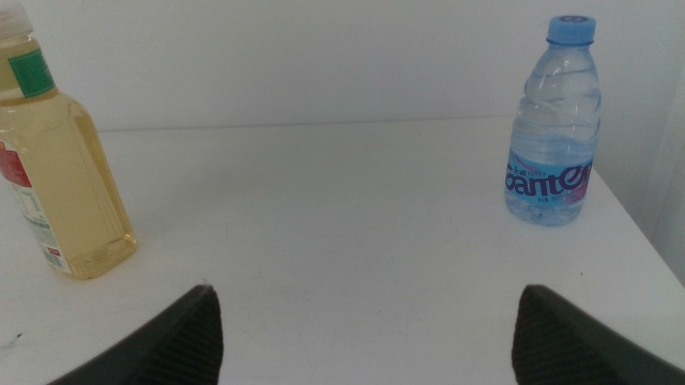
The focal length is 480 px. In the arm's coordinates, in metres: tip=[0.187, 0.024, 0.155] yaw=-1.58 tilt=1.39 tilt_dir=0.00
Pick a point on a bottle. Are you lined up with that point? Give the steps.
Bottle: pixel (554, 128)
Going straight down, the gripper lands: below the picture
Offset right in the picture: about 0.150 m
Offset up in the picture: about 0.254 m
Picture right, in the arm's axes = (cos(yaw), sin(yaw)) = (cos(-1.58), sin(-1.58)) = (-0.009, -1.000)
Picture up, in the arm's axes = (-sin(yaw), cos(yaw)) = (1.000, -0.009)
Move = offset right * picture right + offset up * picture up = 0.150 * (-0.009, -1.000) + 0.254 * (1.000, -0.009) = (0.253, -0.152) m
Goal = tip + move = (0.187, 0.024) + (0.253, -0.152) = (0.440, -0.128) m
Distance to move = sqrt(0.253^2 + (-0.152)^2) = 0.295 m
Lined up (within 0.02 m)? 0.295 >= 0.02, so no
